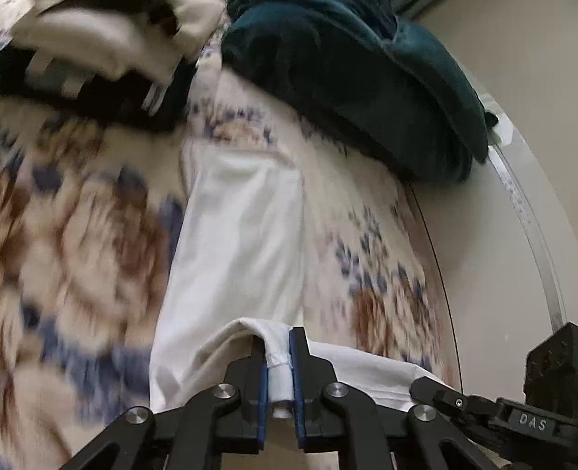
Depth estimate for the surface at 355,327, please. Approximately 418 mm
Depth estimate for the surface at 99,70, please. Approximately 251 mm
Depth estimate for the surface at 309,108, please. Approximately 613 mm
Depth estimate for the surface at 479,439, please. Approximately 168 mm
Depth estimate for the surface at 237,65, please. Approximately 529 mm
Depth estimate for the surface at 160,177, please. Approximately 331 mm
